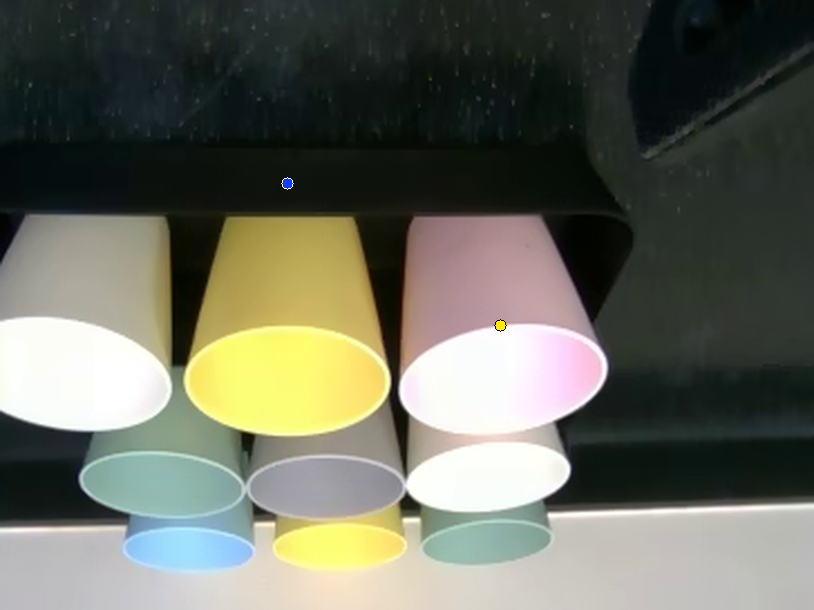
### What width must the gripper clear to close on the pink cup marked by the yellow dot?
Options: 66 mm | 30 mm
66 mm

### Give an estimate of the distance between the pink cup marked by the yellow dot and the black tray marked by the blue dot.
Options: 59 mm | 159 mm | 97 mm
97 mm

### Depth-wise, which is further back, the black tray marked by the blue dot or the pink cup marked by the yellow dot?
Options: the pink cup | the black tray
the black tray

